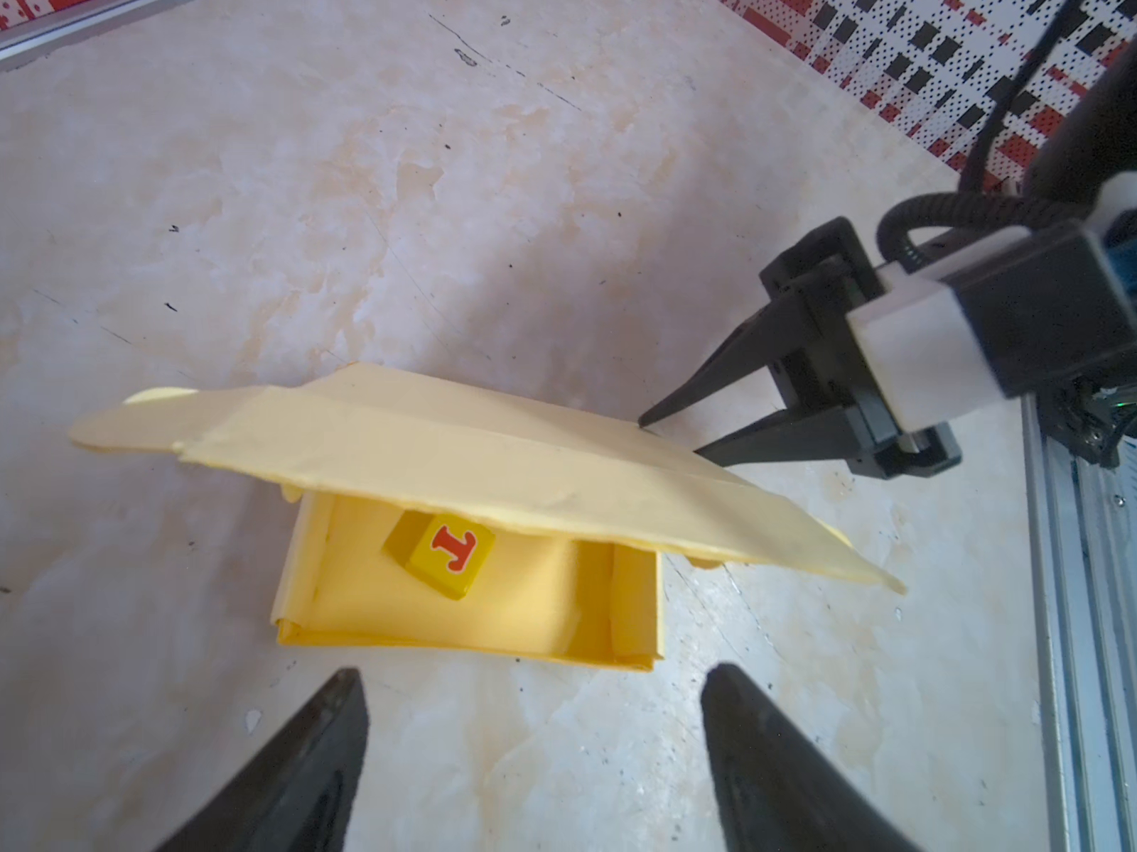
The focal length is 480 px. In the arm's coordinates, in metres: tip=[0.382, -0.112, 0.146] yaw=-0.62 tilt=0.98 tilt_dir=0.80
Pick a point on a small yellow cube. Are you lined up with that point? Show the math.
Small yellow cube: pixel (455, 545)
Spot straight below the gripper: (468, 699)
Gap right in the picture ≈ -0.011 m
Gap up in the picture ≈ 0.056 m
Picture right, in the arm's axes = (cos(yaw), sin(yaw)) = (cos(-0.62), sin(-0.62)) = (0.814, -0.581)
Picture up, in the arm's axes = (-sin(yaw), cos(yaw)) = (0.581, 0.814)
Move = gap right × picture right + gap up × picture up = -0.011 × (0.814, -0.581) + 0.056 × (0.581, 0.814) = (0.024, 0.052) m
Goal = tip + move = (0.382, -0.112) + (0.024, 0.052) = (0.406, -0.060) m
Distance to move = √(0.024² + 0.052²) = 0.057 m
Lined up (within 0.02 m)? 0.057 ≥ 0.02, so no
